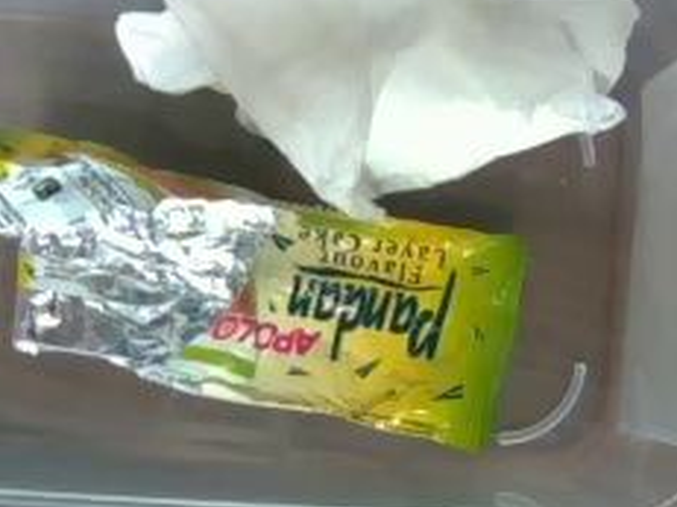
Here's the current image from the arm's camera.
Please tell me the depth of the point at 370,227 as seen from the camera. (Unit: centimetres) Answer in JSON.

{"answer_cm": 24.2}

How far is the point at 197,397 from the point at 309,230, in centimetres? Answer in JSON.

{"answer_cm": 5.6}

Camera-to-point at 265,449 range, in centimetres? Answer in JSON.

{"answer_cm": 25.5}

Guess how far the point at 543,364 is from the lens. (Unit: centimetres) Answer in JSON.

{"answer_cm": 25.7}

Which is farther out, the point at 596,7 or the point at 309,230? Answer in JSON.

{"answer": "point at 309,230"}

